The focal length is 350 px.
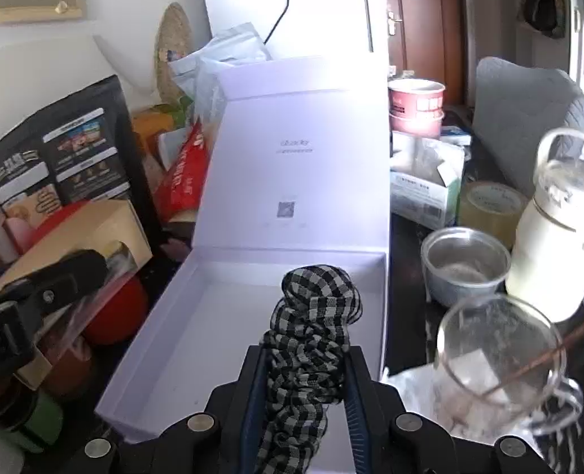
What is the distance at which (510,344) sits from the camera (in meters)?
0.193

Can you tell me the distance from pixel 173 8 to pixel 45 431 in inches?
27.97

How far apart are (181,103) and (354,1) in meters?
0.571

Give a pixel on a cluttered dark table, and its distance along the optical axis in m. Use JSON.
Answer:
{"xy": [408, 240], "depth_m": 0.441}

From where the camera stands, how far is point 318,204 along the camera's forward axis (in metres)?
0.370

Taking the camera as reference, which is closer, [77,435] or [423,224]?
[77,435]

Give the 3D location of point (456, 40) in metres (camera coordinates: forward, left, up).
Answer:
(2.990, -1.722, 2.146)

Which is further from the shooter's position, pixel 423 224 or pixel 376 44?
pixel 376 44

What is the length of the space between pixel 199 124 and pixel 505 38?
2.959 meters

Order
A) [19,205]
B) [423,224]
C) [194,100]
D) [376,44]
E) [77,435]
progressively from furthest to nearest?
1. [376,44]
2. [194,100]
3. [423,224]
4. [19,205]
5. [77,435]

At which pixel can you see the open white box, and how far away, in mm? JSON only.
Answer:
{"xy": [256, 319], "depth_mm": 361}

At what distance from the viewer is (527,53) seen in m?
1.821

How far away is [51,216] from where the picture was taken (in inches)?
12.95

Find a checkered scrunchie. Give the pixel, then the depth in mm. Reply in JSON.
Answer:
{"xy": [310, 364], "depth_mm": 108}

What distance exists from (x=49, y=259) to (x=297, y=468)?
13.7 centimetres

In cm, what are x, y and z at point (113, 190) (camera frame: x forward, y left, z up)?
(39.2, 22.3, 6.2)

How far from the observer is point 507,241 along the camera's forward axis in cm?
39.0

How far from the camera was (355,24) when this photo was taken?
2.717 feet

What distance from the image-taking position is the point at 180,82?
1.971 ft

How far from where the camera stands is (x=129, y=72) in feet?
2.159
